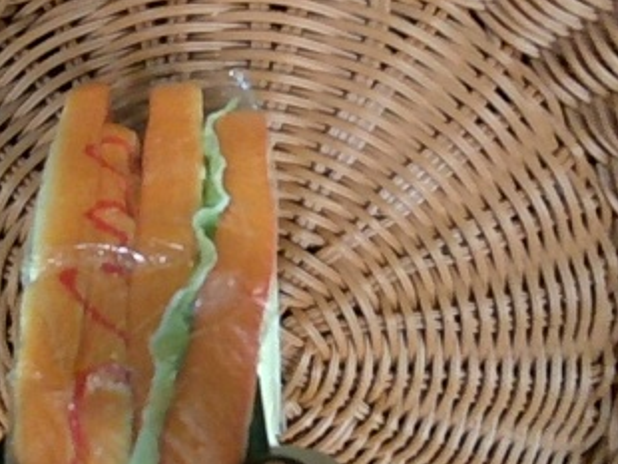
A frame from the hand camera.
What's the z-distance of the point at (242, 339) from the camera? -> That's 135 mm.
dist the point at (507, 399) to the point at (242, 339)? -> That's roughly 122 mm.
Do you think the point at (178, 166) or the point at (527, 403) is closer to the camera? -> The closer one is the point at (178, 166).
